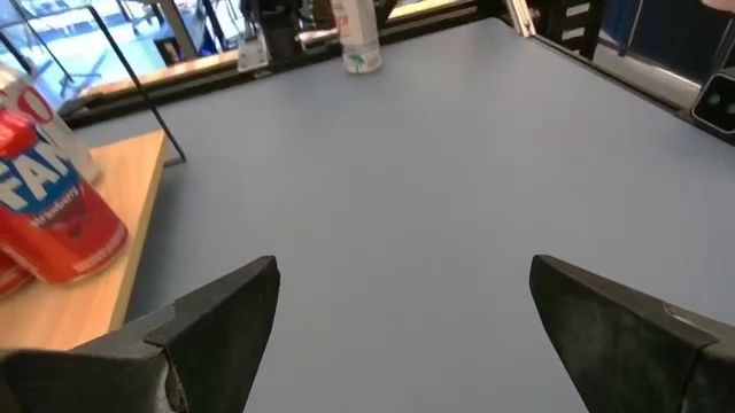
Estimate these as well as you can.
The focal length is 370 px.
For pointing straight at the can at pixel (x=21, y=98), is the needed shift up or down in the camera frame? up
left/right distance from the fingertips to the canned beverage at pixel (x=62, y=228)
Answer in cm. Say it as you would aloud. left twenty-two centimetres
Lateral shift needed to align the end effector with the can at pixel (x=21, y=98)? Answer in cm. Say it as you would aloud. left thirty centimetres
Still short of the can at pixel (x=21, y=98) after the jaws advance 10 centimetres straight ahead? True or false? true
